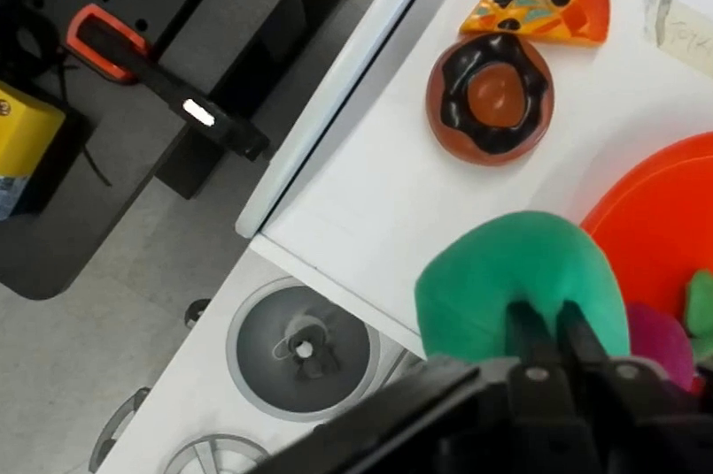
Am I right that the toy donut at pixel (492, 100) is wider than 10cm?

no

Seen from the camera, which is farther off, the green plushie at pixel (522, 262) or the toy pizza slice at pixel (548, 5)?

the toy pizza slice

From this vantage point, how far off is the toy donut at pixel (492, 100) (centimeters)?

29.2cm

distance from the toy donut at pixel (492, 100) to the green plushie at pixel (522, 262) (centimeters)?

14.0cm

